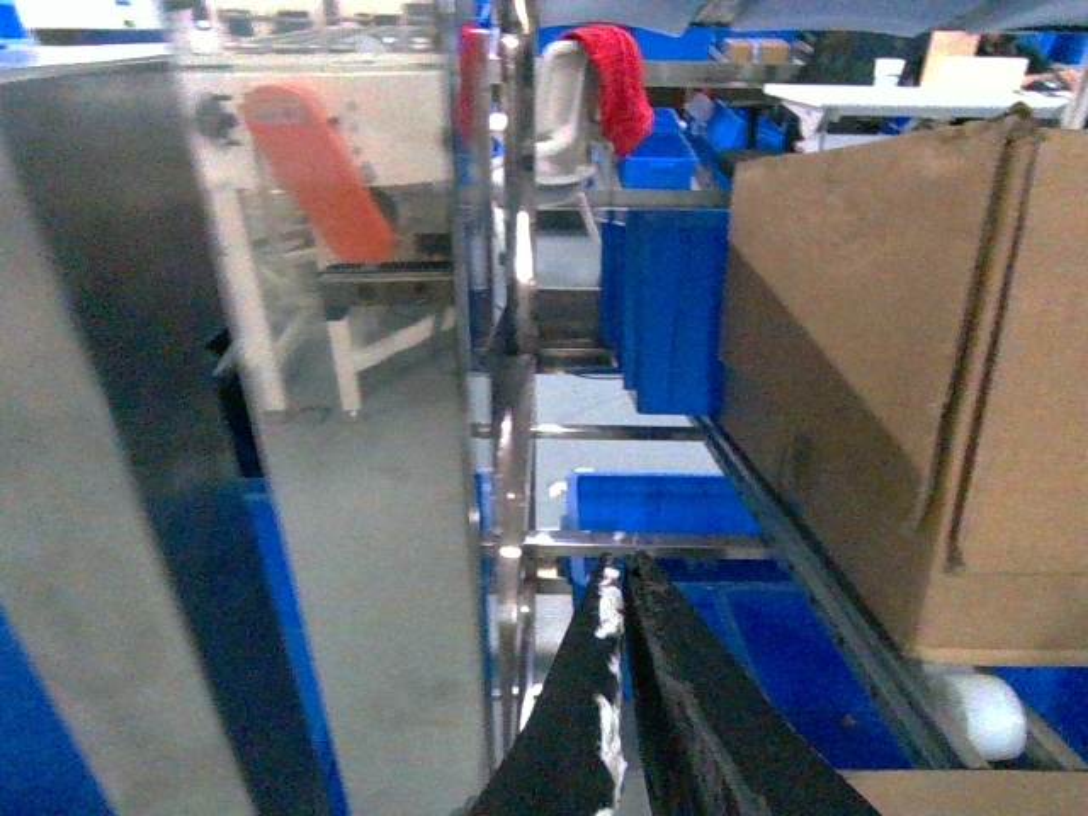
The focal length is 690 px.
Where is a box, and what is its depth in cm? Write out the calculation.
Pixel: (905, 339)
Opposite edges: (905, 136), (905, 648)
Size in pixels = 648 - 136 = 512 px
Actual size ~ 20.0 cm
Distance = focal length * actual size / size in pixels = 690 * 20.0 / 512 = 27.0 cm
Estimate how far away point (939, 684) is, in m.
0.295
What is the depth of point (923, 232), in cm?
24.5
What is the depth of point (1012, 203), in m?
0.211
